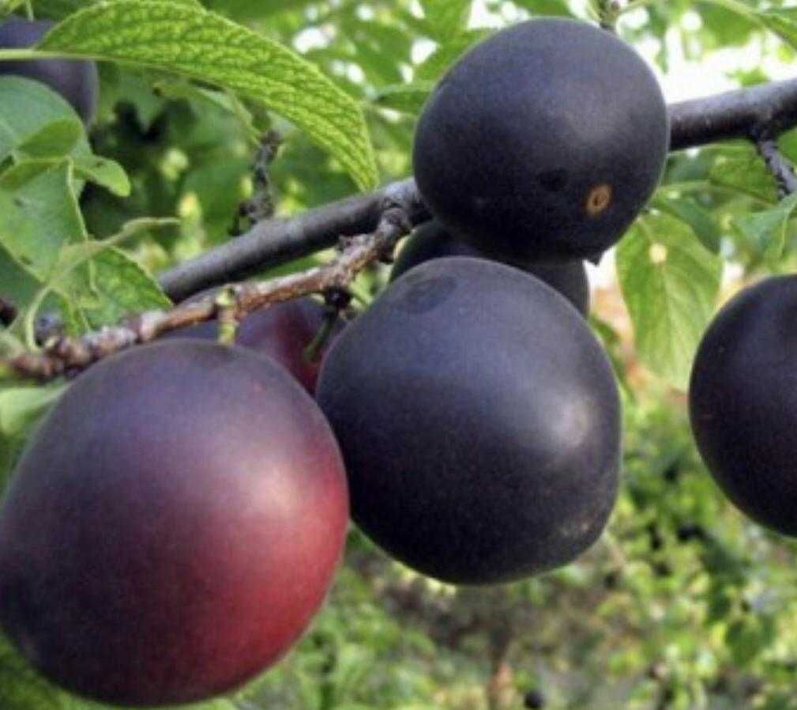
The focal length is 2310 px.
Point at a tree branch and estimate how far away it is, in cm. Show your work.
Pixel: (213, 306)
Edges: (0, 376), (411, 227)
Apparent span = sqrt((411 - 0)^2 + (376 - 227)^2) = 437 px
Real span: about 5.9 cm
Distance = focal length * real span / apparent span = 2310 * 5.9 / 437 = 31.2 cm
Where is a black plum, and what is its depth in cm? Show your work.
Pixel: (475, 422)
Edges: (416, 266), (531, 572)
Apparent span = sqrt((531 - 416)^2 + (572 - 266)^2) = 327 px
Real span: about 4.6 cm
Distance = focal length * real span / apparent span = 2310 * 4.6 / 327 = 32.5 cm
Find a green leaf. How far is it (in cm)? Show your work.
Pixel: (668, 292)
Edges: (659, 213), (678, 387)
Apparent span = sqrt((678 - 659)^2 + (387 - 213)^2) = 175 px
Real span: about 3.8 cm
Distance = focal length * real span / apparent span = 2310 * 3.8 / 175 = 50.2 cm
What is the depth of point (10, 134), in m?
0.39
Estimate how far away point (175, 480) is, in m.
0.28
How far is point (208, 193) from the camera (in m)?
0.64
